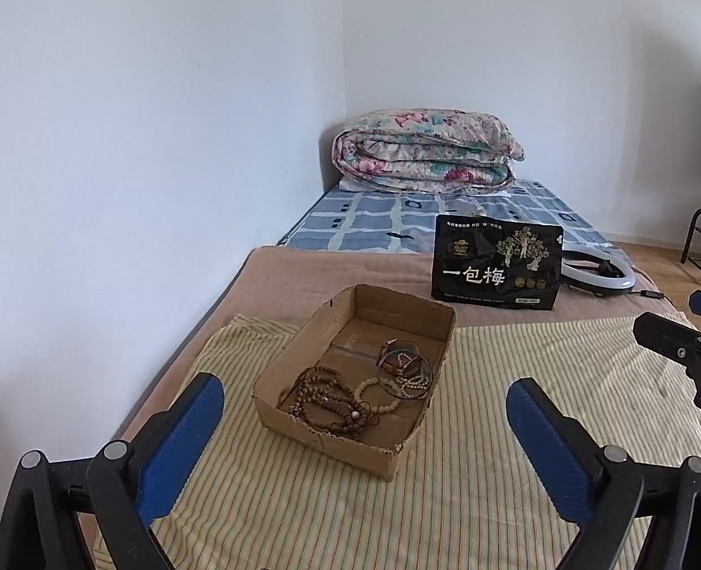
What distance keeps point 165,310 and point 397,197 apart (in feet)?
3.179

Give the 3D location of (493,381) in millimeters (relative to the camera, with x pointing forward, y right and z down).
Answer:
(421, 189, 129)

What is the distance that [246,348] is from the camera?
497mm

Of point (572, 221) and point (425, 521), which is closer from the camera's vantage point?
point (425, 521)

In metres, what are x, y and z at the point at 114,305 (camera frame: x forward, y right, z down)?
(0.368, -0.303, 0.027)

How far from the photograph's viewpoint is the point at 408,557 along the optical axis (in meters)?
0.236

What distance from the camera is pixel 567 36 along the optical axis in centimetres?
117.5

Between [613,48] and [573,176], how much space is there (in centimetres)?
83.6

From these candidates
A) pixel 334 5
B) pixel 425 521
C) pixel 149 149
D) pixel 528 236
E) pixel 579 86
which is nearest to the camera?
pixel 425 521

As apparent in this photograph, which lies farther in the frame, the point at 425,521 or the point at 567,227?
the point at 567,227

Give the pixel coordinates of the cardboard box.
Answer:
(305,342)

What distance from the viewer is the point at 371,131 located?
1.180 metres

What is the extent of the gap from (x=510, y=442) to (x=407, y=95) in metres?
1.644

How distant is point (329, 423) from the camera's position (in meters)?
0.372

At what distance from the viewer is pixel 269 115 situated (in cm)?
77.6

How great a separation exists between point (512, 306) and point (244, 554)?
55.4cm

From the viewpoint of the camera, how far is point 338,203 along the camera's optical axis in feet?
3.962

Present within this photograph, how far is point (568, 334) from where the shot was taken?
1.606ft
